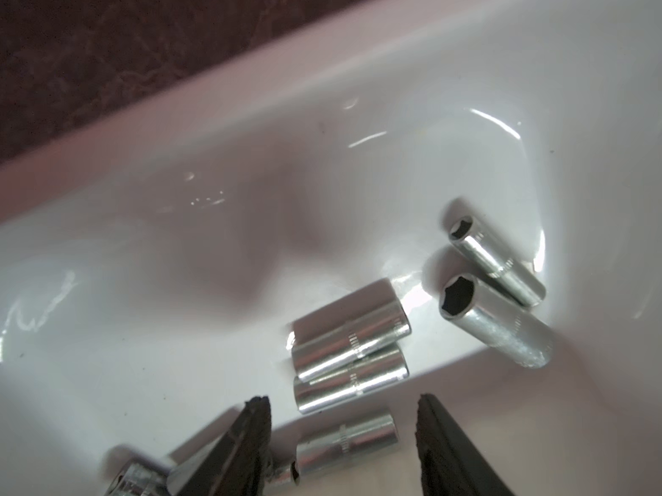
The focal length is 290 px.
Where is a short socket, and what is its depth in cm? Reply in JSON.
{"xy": [471, 236], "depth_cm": 10.4}
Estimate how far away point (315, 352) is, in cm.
11.6
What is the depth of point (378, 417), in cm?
13.3
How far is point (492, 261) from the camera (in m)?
0.106
